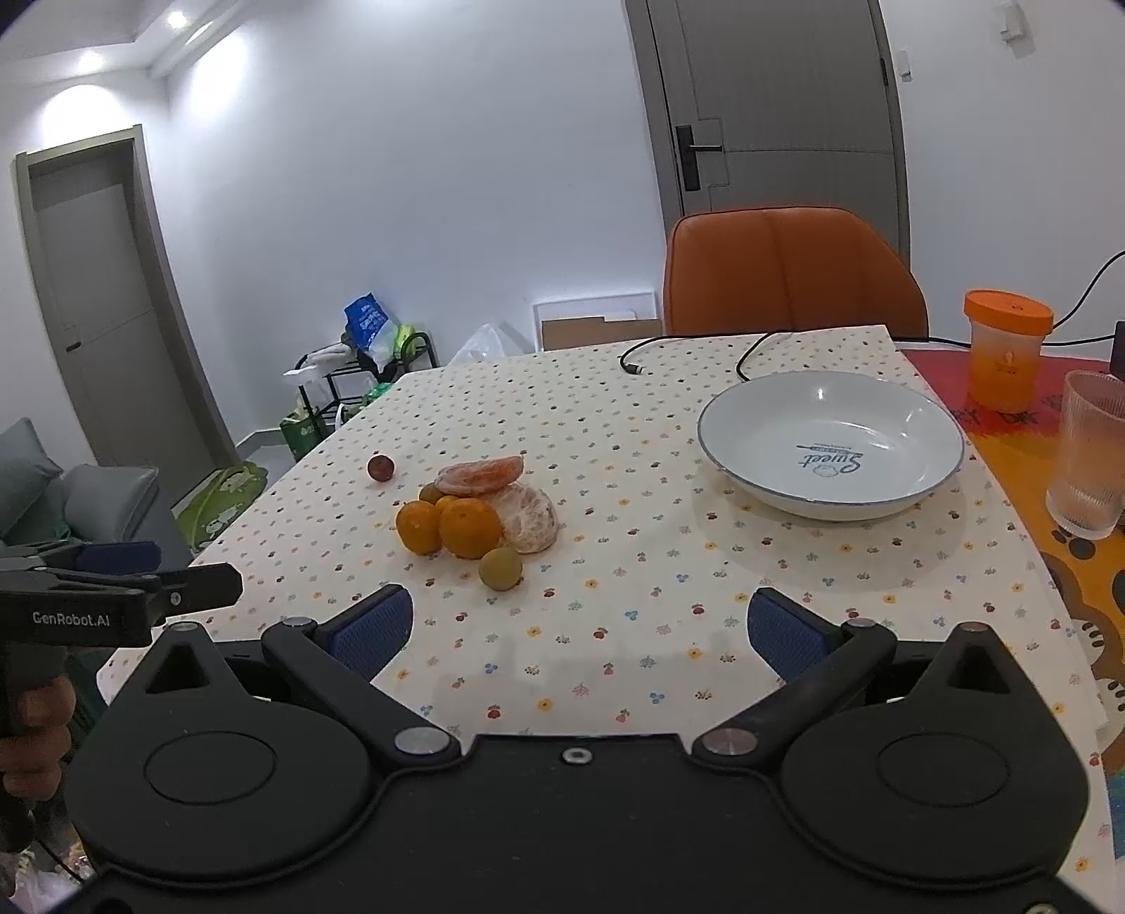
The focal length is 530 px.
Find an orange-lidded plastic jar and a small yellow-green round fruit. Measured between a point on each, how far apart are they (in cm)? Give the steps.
Orange-lidded plastic jar: at (1013, 325), depth ≈ 34.8 cm
Small yellow-green round fruit: at (501, 569), depth ≈ 31.9 cm
Difference in the image plane ≈ 49.0 cm
Depth difference = 34.8 − 31.9 = 2.9 cm
Straight-line distance = √(difference in the image plane² + depth difference²) = √(49.0² + 2.9²) = 49.1 cm
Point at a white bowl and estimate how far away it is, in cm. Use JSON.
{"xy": [826, 446], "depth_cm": 39.3}
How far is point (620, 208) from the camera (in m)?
1.683
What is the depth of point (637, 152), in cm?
156.5
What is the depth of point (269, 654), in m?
0.073
